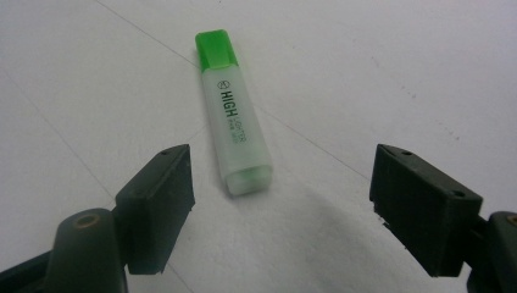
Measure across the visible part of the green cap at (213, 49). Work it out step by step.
Real size: about 2.2 cm
Opposite edges: (199, 52), (231, 46)
Apparent size = sqrt((231 - 199)^2 + (52 - 46)^2) = 33 px
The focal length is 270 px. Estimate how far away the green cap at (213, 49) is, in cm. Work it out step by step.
Distance = focal length * real size / apparent size = 270 * 2.2 / 33 = 18.0 cm
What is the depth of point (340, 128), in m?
0.155
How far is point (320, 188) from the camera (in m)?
0.135
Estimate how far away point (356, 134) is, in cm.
15.2
